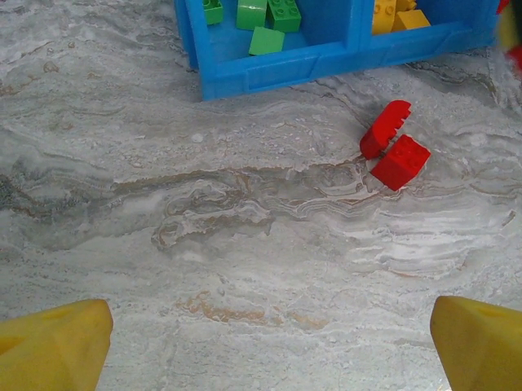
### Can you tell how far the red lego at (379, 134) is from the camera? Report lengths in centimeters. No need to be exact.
30

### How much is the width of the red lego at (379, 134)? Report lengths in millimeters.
24

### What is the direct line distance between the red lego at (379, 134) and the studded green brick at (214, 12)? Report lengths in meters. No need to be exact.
0.22

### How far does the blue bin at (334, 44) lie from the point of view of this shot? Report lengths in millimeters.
300

